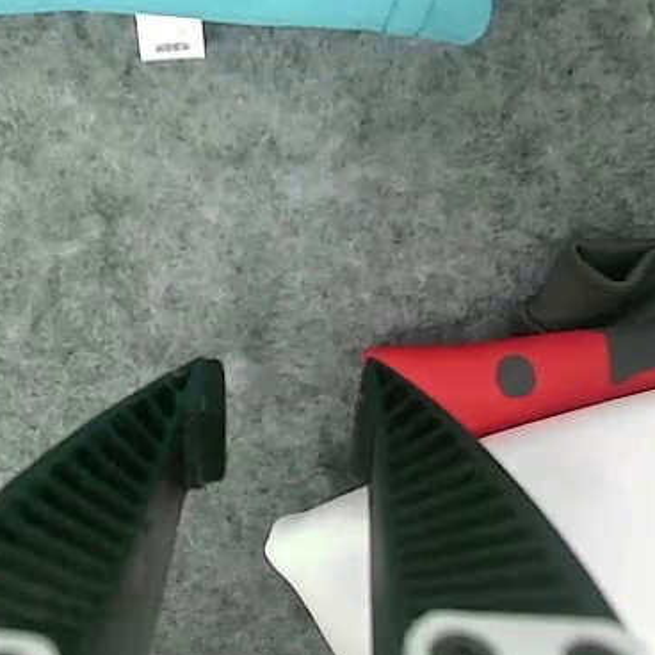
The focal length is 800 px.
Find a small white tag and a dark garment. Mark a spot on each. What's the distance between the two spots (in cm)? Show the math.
Small white tag: at (168, 38), depth ≈ 16.5 cm
Dark garment: at (604, 283), depth ≈ 17.8 cm
Difference in the image plane ≈ 10.7 cm
Depth difference = 17.8 − 16.5 = 1.3 cm
Distance = √(difference in the image plane² + depth difference²) = √(10.7² + 1.3²) = 10.8 cm
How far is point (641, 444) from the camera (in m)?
0.170
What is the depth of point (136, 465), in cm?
10.7
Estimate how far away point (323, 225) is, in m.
0.190
